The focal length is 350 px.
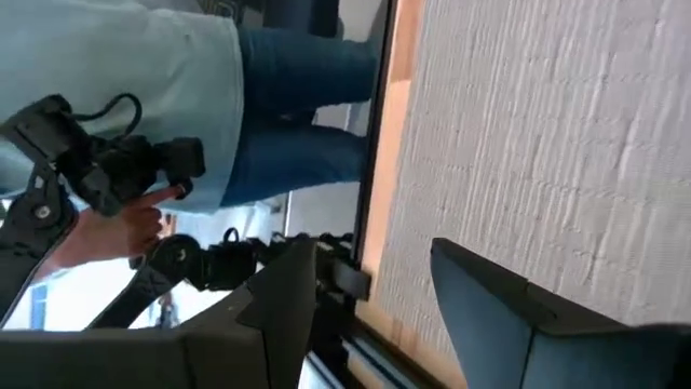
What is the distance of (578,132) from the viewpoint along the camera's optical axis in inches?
6.97

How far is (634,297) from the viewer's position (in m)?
0.154

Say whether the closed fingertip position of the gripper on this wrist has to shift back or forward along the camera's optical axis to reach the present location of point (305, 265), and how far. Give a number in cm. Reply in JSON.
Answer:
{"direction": "back", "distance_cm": 2.4}

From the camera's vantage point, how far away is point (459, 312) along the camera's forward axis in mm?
86

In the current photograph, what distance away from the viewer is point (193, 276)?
45.7 cm

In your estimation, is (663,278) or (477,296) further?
(663,278)

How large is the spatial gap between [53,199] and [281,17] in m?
0.958

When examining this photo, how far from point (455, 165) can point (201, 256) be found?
1.182ft

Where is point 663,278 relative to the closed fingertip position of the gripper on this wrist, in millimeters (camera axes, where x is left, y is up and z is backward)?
(-125, -16, -37)

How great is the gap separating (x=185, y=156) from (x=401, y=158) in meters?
0.302

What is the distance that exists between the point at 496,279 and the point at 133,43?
2.106 feet

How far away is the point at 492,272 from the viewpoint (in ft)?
0.264

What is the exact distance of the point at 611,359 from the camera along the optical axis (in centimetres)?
4.5

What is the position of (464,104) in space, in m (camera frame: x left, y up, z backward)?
(-0.084, 0.062, -0.237)

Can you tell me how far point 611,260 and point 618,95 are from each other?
0.254 ft

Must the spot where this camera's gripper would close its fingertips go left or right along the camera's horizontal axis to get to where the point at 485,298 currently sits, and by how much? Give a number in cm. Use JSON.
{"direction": "right", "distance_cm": 2.0}

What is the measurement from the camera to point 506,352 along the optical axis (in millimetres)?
67

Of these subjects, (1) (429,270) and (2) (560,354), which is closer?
(2) (560,354)

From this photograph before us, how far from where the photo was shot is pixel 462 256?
9.0 cm

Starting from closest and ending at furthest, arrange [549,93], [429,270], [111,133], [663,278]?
[663,278] < [549,93] < [429,270] < [111,133]

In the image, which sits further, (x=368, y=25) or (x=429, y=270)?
(x=368, y=25)

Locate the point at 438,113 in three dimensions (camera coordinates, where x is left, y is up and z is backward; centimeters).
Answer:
(-7.1, 6.0, -25.6)

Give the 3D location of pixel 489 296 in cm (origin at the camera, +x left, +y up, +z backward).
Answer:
(-3.1, -2.1, -7.2)

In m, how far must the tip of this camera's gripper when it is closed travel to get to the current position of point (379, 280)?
0.203

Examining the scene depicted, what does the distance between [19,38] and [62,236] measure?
28.6 centimetres

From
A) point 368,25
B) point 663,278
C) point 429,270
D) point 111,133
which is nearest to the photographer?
point 663,278

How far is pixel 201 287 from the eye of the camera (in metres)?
0.464
